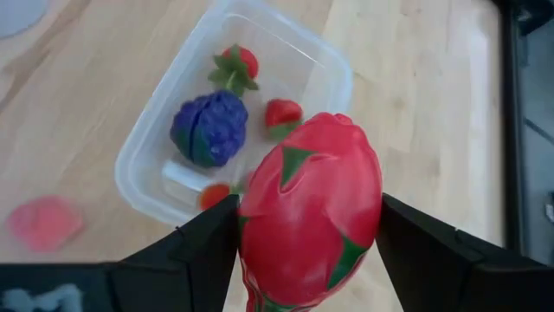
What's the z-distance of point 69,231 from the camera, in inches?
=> 6.4 in.
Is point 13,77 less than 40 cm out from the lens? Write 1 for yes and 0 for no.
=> 1
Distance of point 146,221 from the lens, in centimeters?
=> Roughly 19.2 cm from the viewpoint.
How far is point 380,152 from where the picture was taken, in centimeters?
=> I'd say 29.4 cm.
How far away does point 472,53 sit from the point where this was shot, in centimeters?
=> 42.1 cm, roughly.
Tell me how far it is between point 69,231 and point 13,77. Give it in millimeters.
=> Estimated: 110 mm.
